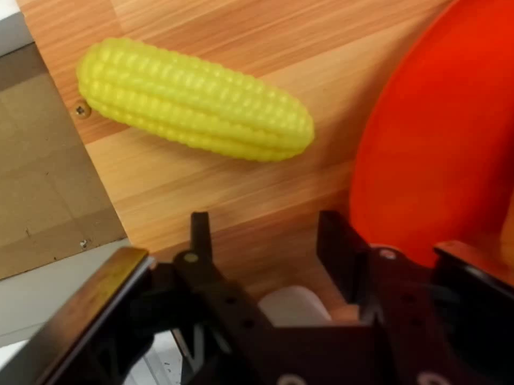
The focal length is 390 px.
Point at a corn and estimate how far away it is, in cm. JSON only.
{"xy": [158, 90], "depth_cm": 13.8}
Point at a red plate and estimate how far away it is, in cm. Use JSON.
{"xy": [458, 110], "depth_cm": 15.6}
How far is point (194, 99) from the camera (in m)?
0.138
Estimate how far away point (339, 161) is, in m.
0.172
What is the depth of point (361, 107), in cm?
16.3
